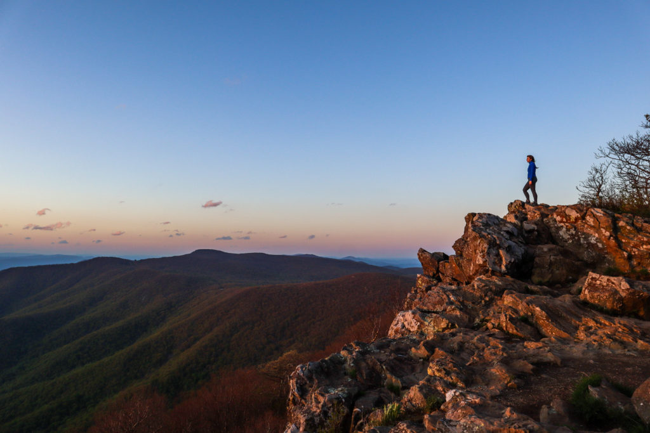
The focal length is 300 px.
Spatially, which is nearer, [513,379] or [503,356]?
[513,379]

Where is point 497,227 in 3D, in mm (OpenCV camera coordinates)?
(14776, 976, 25703)

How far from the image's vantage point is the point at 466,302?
20.4 m

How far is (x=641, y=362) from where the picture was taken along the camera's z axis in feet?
38.4

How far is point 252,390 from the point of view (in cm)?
6600

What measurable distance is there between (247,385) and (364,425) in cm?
6879

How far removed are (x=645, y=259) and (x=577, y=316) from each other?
944cm

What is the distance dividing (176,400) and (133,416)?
74.0 ft

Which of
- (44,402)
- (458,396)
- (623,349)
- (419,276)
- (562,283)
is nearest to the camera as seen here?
(458,396)

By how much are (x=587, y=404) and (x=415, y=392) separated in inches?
207

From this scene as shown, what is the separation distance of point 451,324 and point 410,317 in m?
2.54

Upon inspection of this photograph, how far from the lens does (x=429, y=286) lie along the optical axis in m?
27.0

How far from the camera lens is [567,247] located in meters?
23.8

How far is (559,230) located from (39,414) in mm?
112206

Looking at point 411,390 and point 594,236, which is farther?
point 594,236

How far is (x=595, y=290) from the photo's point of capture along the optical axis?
17078 mm

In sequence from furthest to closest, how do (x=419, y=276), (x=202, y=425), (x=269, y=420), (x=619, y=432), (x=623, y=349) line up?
1. (x=202, y=425)
2. (x=269, y=420)
3. (x=419, y=276)
4. (x=623, y=349)
5. (x=619, y=432)

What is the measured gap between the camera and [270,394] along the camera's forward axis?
200 feet

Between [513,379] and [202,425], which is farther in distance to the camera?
[202,425]

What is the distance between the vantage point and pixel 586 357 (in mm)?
12781

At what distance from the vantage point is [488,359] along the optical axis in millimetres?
13922

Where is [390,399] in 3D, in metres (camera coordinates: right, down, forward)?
(2.84, 8.02, 13.15)

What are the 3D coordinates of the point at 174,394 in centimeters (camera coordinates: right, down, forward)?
(-3930, 4650, 7844)
